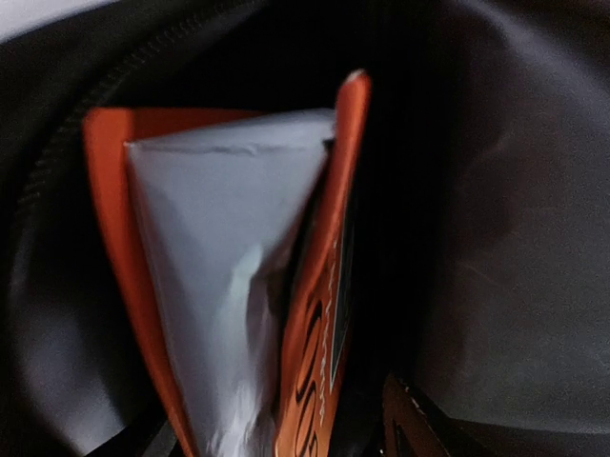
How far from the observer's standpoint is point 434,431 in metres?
0.059

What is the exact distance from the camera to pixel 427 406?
7.0cm

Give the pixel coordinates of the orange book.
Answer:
[315,314]

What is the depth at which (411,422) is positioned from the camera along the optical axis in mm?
71

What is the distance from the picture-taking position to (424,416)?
2.57 inches
